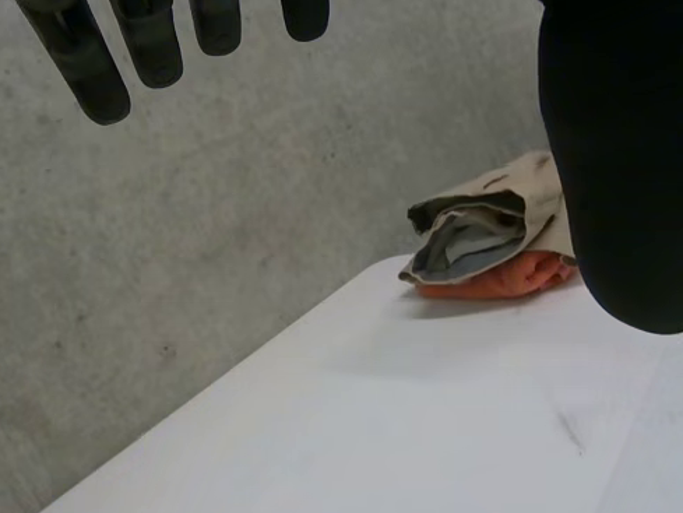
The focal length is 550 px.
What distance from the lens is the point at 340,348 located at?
27.07 inches

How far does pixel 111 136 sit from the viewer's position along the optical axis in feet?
2.287

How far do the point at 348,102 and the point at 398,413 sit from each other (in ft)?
2.221

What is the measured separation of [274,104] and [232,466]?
585 mm

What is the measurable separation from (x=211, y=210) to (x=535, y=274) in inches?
17.85

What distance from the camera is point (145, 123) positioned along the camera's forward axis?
733 millimetres

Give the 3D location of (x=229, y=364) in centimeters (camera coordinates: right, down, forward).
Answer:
(-16.1, 15.4, 78.7)

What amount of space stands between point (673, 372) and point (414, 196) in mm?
758

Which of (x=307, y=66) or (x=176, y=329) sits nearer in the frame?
(x=176, y=329)

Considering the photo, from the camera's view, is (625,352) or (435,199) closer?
(625,352)

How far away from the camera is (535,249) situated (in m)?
0.567

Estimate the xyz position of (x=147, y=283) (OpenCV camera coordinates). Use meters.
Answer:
(-0.256, 0.035, 0.713)

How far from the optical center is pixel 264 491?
0.463m

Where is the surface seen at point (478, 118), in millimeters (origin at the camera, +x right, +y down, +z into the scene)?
(333, -338, 1338)

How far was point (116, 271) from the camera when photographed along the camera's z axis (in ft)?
2.248

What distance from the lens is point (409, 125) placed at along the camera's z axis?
1.142 metres

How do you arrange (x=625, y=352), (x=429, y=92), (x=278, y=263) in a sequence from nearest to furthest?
(x=625, y=352) < (x=278, y=263) < (x=429, y=92)

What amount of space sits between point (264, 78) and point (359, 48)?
0.264 m

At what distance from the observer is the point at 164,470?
0.571m

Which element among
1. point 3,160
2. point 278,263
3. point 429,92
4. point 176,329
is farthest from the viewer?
point 429,92

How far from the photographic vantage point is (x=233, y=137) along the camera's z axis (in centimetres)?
83.1

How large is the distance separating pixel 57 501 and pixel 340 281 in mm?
523

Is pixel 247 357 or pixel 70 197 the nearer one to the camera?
pixel 70 197
